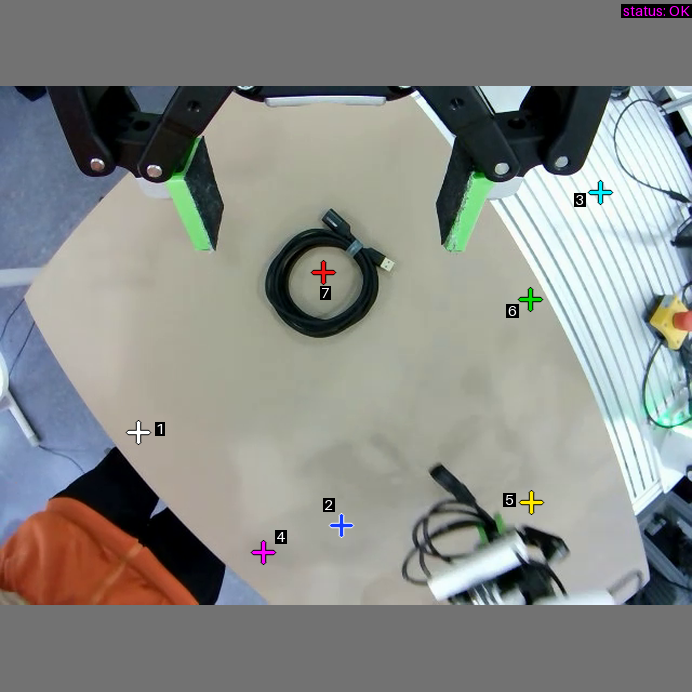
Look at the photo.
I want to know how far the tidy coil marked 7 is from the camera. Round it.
45 cm
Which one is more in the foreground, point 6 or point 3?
point 6
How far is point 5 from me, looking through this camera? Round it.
51 cm
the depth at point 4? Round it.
52 cm
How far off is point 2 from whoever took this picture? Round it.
51 cm
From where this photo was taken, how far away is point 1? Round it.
48 cm
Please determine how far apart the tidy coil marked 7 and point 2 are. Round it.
35 cm
